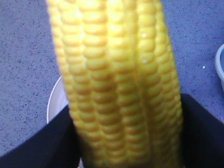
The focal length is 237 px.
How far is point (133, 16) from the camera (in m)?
0.080
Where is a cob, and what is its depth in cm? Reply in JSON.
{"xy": [116, 57], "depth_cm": 7.9}
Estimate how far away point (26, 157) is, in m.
0.068
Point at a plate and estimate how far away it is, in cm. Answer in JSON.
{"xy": [54, 100], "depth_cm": 39.8}
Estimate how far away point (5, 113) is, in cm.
41.4
